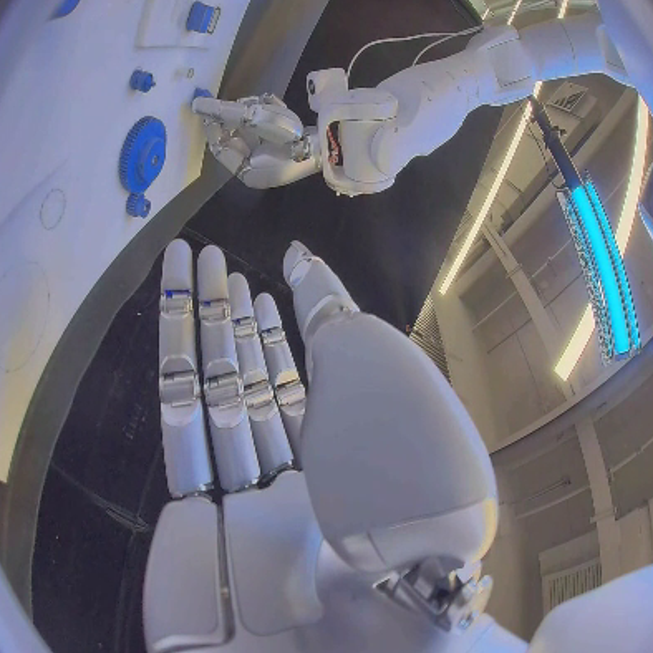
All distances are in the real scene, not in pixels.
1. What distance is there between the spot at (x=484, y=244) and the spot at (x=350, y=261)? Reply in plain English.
roughly 2.21 meters
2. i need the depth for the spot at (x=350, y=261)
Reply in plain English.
It's 1.03 meters away.
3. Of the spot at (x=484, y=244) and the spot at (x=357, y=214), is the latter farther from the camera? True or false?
false
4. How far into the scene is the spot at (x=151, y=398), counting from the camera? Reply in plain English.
Roughly 0.58 meters from the viewpoint.
